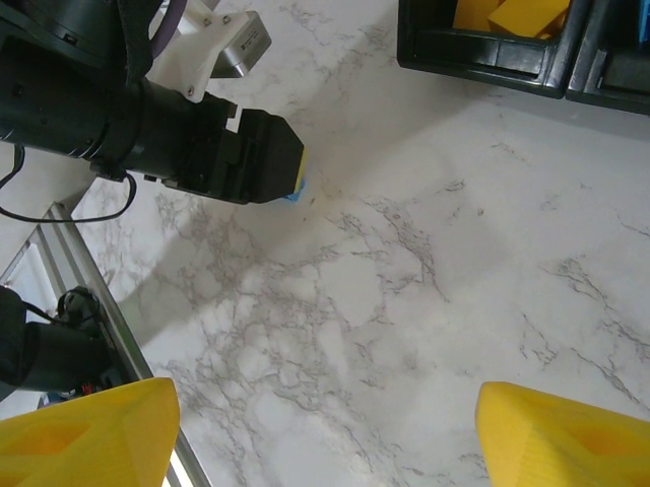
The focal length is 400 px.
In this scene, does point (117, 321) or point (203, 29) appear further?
point (117, 321)

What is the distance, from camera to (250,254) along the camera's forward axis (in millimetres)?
347

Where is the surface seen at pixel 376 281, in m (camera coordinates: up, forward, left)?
(-0.024, 0.274, -0.035)

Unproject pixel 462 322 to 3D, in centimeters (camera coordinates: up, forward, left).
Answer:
(-4.4, 23.5, -8.1)

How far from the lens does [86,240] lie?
1.679ft

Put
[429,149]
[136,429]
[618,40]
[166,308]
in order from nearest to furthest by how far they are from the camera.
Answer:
[136,429] < [618,40] < [429,149] < [166,308]

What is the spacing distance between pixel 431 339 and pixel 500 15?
0.689 feet

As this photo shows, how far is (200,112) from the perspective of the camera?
250 mm

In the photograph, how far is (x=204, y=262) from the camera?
0.375 m

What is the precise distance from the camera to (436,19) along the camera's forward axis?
0.936 ft

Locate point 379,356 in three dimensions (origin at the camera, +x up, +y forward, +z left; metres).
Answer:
(-0.070, 0.255, -0.035)

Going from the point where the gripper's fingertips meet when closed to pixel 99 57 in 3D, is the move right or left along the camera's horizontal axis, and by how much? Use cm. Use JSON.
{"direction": "left", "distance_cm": 10.3}

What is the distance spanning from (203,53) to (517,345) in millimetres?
250

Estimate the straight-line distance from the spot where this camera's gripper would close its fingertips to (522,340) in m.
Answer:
0.163

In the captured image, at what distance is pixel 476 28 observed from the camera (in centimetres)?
27.2

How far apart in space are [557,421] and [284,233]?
277 mm

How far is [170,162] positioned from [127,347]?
23.4cm

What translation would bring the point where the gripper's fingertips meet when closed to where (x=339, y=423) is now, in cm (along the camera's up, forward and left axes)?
(-7.7, 16.0, -0.9)

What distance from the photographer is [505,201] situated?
24.6 cm

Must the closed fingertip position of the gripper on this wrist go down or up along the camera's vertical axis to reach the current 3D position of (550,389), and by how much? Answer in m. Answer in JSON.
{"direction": "down", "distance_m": 0.036}

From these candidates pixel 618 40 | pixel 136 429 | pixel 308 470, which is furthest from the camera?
pixel 308 470

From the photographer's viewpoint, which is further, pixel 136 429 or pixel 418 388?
pixel 418 388

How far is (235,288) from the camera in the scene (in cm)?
34.3

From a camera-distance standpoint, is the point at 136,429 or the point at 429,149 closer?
the point at 136,429

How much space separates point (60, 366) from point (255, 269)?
210mm

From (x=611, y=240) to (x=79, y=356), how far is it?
1.431 feet

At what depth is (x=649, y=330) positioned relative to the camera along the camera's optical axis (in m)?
0.189
